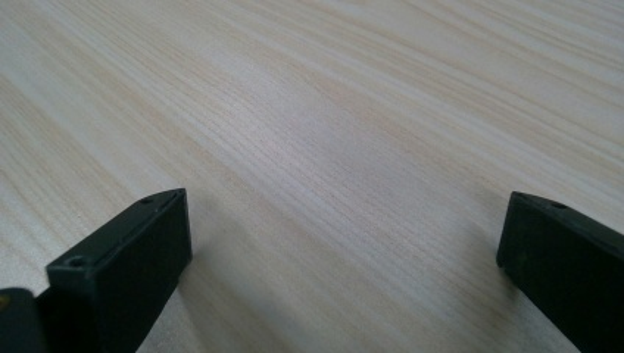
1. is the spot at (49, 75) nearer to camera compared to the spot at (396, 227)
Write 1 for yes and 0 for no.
0
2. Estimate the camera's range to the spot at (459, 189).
Around 4.2 inches
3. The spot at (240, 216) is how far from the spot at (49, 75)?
Around 4.1 inches
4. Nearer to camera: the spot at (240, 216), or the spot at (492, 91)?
The spot at (240, 216)
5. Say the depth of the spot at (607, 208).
Around 4.1 inches
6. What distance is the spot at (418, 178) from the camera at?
Around 4.3 inches
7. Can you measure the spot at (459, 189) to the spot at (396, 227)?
Around 1.0 inches
